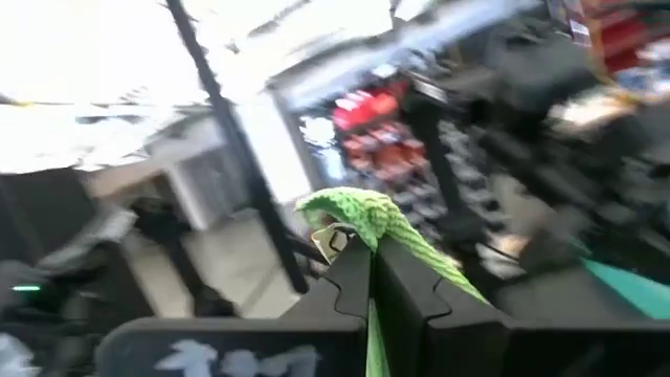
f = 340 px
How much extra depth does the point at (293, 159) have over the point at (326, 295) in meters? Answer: 4.12 m
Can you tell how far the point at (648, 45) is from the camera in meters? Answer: 2.60 m
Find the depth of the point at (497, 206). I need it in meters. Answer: 2.32 m
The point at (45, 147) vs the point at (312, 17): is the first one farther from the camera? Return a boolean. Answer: False
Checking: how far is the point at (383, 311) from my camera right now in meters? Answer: 0.09 m
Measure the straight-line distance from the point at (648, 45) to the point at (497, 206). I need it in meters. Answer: 1.81 m
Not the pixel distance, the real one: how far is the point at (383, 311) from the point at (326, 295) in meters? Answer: 0.03 m
